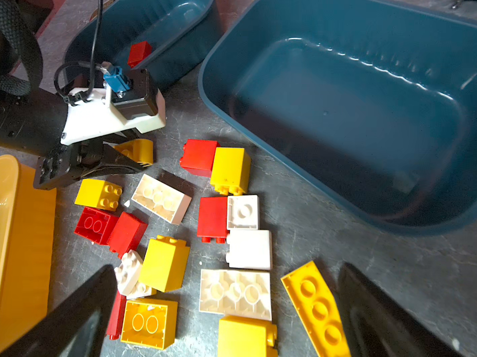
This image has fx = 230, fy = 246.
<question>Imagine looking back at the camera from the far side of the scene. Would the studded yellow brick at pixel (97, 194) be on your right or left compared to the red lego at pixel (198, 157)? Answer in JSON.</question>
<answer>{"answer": "right"}</answer>
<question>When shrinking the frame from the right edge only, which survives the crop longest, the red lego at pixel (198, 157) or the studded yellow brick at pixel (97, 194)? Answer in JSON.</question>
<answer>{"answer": "the studded yellow brick"}</answer>
